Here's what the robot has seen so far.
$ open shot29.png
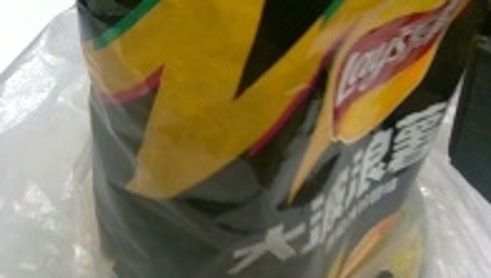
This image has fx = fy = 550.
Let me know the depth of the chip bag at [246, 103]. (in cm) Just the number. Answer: 11
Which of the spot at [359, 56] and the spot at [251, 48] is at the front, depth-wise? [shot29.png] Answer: spot at [251, 48]
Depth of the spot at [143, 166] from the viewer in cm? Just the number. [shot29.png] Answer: 12
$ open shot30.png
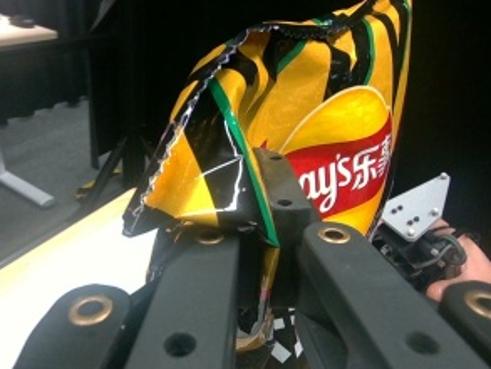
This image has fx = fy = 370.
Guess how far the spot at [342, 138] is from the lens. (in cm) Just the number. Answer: 14
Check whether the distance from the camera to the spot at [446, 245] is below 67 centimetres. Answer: yes
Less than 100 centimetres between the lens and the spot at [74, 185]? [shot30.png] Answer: no
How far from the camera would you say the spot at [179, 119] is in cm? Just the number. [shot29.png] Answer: 11
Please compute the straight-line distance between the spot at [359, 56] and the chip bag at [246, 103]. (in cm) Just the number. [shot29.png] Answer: 3
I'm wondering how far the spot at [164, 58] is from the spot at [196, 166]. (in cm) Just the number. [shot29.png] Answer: 3
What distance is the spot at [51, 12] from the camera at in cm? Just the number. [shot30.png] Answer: 210
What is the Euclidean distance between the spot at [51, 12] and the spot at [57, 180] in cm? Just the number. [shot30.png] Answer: 108
